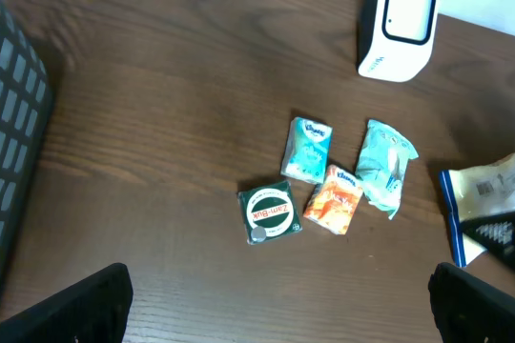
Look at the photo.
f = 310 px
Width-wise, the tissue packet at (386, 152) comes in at 6.0 cm.
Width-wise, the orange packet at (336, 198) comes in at 5.3 cm.
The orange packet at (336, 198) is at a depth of 37.6 cm.
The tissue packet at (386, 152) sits 39.9 cm from the camera.
